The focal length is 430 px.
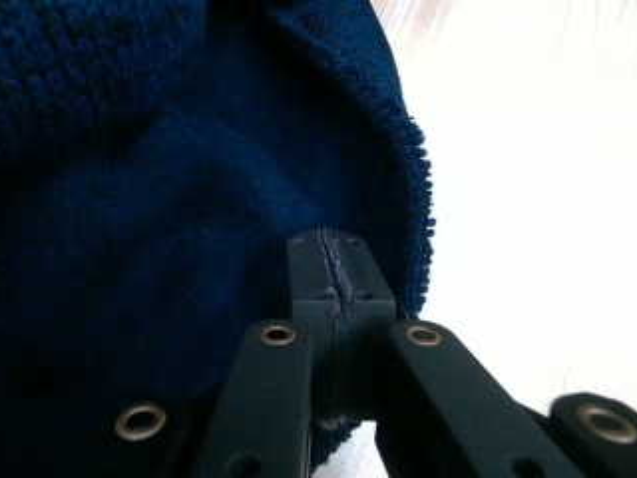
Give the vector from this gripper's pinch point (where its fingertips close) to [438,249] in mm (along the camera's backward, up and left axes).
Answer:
(-17, 3, -34)

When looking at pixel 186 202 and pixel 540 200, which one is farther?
pixel 540 200

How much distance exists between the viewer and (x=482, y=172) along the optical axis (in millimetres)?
141

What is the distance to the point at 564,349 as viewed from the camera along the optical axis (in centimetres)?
13.2

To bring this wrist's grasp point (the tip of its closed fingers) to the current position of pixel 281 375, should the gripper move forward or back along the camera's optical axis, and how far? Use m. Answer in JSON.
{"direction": "back", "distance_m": 0.051}

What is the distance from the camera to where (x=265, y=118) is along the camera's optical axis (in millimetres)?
115

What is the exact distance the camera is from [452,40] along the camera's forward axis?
0.501 ft

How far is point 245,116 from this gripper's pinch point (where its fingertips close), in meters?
0.044

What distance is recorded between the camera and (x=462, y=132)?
14.3cm

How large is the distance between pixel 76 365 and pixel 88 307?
0.013m

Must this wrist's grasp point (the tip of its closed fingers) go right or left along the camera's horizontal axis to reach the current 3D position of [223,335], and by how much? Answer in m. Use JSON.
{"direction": "left", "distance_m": 0.024}

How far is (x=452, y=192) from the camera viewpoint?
0.136 metres

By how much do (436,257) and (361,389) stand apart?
6.0 cm

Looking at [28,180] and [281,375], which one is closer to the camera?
[281,375]

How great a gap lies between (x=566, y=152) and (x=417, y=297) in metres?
0.089

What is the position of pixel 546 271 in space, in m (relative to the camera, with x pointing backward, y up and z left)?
(-0.137, -0.010, -0.069)

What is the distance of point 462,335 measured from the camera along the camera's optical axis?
0.408ft

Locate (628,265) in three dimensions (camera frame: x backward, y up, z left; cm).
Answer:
(-14.5, -0.9, -9.8)

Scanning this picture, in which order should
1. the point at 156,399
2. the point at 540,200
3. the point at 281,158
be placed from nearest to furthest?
the point at 156,399 → the point at 281,158 → the point at 540,200

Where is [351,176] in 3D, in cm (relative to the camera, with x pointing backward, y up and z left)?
(-10.9, 1.6, -0.8)

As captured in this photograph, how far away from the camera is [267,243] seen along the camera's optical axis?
106 millimetres

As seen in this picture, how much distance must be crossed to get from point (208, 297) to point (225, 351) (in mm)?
13

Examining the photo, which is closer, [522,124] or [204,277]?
[204,277]

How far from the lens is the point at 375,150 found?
10.4 cm

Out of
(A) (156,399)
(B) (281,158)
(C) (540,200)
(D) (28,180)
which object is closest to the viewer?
(A) (156,399)

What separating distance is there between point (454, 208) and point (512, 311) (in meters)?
0.034

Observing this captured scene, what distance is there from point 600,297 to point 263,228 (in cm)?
10.7
